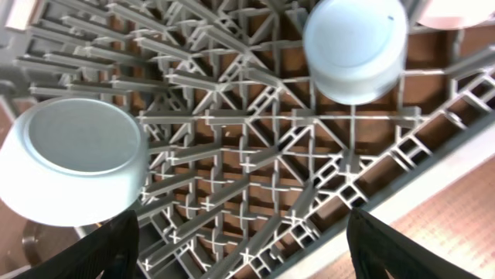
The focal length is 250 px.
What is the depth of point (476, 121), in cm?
20.0
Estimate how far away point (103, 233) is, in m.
0.071
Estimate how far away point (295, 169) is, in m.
0.266
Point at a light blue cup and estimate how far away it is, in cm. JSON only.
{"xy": [356, 46], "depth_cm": 14.7}
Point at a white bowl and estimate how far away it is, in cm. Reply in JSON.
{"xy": [73, 162], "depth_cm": 18.5}
